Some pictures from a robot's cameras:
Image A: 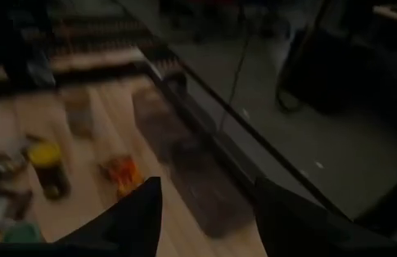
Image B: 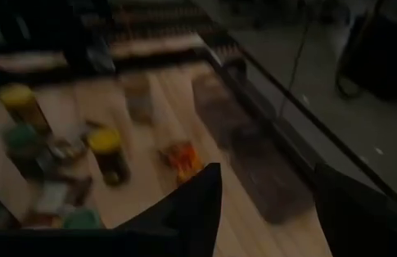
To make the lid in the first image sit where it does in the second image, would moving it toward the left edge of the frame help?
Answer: no
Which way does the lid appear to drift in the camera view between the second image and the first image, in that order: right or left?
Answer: left
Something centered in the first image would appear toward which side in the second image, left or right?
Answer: right
